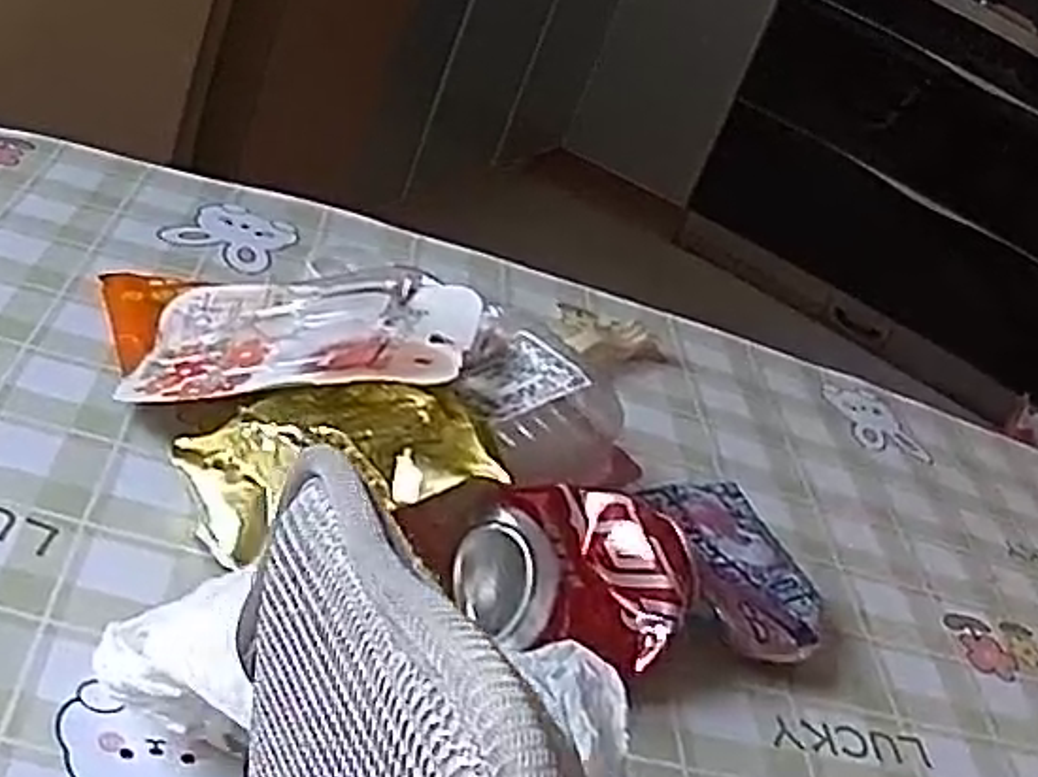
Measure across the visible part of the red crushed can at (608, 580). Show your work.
Actual span ≈ 10.4 cm
Opposite edges: (459, 544), (690, 600)
Span in pixels = √((690 - 459)² + (600 - 544)²) = 238 px
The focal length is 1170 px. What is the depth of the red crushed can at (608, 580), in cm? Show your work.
Distance = focal length · actual span / span in pixels = 1170 · 10.4 / 238 = 51.1 cm
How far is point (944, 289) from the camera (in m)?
2.344
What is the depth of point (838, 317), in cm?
246.2
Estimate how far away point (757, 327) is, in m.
2.321
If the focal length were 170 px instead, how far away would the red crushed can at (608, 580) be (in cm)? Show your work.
Distance = focal length · actual span / span in pixels = 170 · 10.4 / 238 = 7.4 cm
